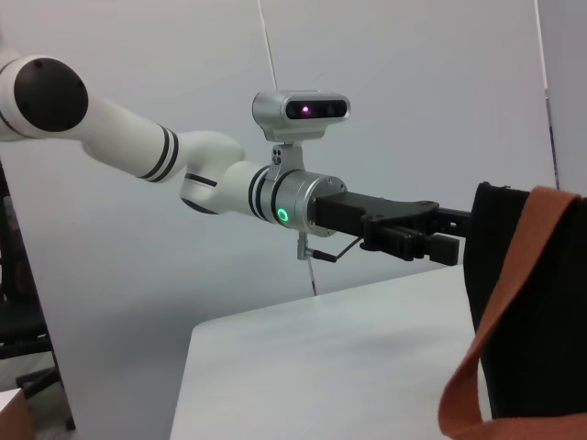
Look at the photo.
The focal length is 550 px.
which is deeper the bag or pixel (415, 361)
pixel (415, 361)
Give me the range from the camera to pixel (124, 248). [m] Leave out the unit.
0.799
